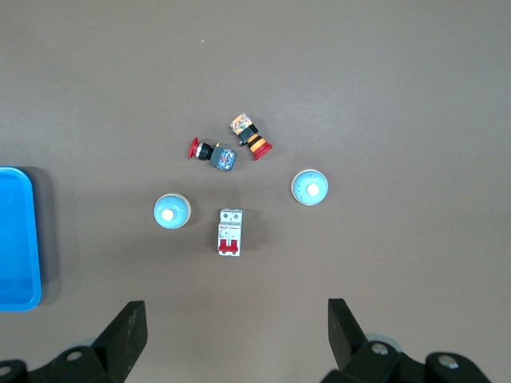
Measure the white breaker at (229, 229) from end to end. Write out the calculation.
Actual span ≈ 7.7 cm
Edges: (228, 255), (231, 209)
Apparent span = √((231 − 228)² + (255 − 209)²) = 46 px
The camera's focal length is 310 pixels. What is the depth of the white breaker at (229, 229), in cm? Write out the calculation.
Distance = focal length × actual span ÷ apparent span = 310 × 7.7 ÷ 46 = 51.9 cm
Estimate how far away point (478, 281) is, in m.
0.584
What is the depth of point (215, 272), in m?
0.579
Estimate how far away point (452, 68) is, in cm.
52.8
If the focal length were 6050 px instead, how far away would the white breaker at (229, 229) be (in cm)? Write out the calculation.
Distance = focal length × actual span ÷ apparent span = 6050 × 7.7 ÷ 46 = 1012.7 cm
